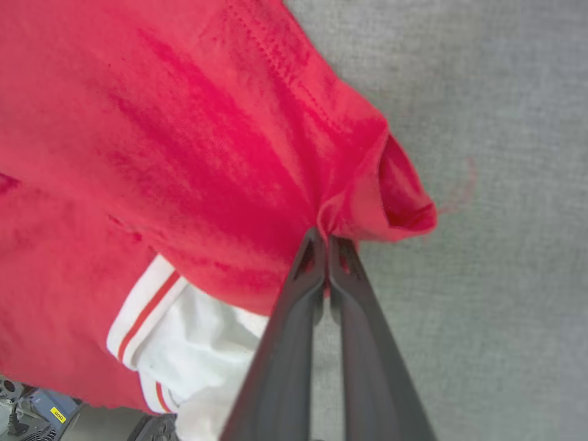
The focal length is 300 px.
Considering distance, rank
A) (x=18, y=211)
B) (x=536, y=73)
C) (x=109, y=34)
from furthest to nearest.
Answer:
(x=18, y=211)
(x=109, y=34)
(x=536, y=73)

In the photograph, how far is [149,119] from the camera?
0.126 metres

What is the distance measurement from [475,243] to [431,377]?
0.234 ft

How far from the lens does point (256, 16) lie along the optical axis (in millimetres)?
109

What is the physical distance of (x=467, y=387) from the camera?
0.136 meters

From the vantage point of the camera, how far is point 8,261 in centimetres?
16.4

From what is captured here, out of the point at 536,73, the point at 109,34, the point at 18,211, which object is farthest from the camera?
the point at 18,211

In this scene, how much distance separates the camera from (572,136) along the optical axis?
0.099 m

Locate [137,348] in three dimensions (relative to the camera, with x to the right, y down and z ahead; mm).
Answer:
(-71, 58, 141)

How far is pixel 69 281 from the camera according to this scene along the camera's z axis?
0.155 metres

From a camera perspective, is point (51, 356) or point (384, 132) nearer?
point (384, 132)

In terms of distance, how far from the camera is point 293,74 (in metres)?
0.111

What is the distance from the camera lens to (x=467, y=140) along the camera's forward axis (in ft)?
0.352

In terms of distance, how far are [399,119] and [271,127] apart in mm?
49

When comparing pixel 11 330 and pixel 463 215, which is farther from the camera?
pixel 11 330

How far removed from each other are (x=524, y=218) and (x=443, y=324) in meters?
0.058

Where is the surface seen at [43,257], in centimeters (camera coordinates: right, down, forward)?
(-12.5, 1.9, 15.7)

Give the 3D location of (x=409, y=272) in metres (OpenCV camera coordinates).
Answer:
(0.051, 0.023, 0.126)

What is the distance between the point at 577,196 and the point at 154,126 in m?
0.172

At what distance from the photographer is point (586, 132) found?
0.321 feet

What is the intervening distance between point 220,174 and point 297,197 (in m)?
0.033

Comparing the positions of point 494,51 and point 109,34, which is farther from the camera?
point 109,34

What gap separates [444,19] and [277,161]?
80 mm
